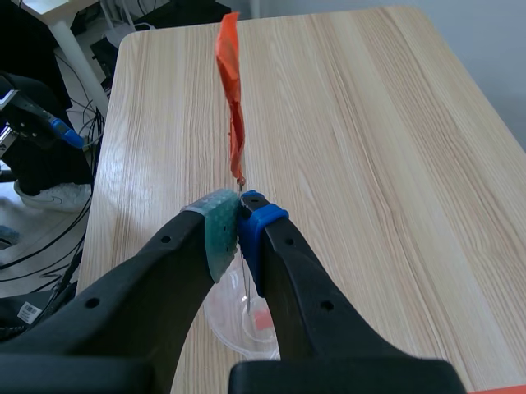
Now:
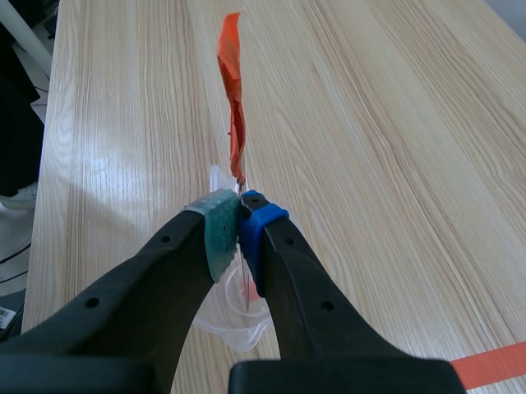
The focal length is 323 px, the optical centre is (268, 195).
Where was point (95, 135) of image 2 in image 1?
[142, 168]
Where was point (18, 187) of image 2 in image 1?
[41, 188]
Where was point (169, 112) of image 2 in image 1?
[207, 156]
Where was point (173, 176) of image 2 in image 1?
hidden
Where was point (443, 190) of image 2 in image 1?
[429, 254]
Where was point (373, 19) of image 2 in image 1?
[387, 95]
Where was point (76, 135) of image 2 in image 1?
[126, 166]
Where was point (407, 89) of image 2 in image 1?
[409, 162]
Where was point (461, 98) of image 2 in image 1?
[453, 176]
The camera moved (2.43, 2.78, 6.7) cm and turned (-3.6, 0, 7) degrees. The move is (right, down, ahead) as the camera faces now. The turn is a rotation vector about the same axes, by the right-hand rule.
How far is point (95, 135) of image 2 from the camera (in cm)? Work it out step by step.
In image 1: (142, 168)
Lens distortion: small
With the camera's turn undone = (142, 168) rotated by (3.6, 0, -7) degrees = (138, 163)
Disparity in x = 138 − 95 = 43 px
Pixels from centre = 138 − 268 = -130 px
Depth = (focal length × move right − pixels from centre × move ahead) / disparity = (323 × 2.43 − (-130) × 6.7) / 43 = (784.89 − (-871)) / 43 = 1655.89 / 43 = 38.5 cm
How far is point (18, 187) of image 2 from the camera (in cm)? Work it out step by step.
In image 1: (41, 188)
Lens distortion: small
With the camera's turn undone = (41, 188) rotated by (3.6, 0, -7) degrees = (40, 195)
Disparity in x = 40 − 18 = 22 px
Pixels from centre = 40 − 268 = -228 px
Depth = (focal length × move right − pixels from centre × move ahead) / disparity = (323 × 2.43 − (-228) × 6.7) / 22 = (784.89 − (-1527.6)) / 22 = 2312.49 / 22 = 105.1 cm
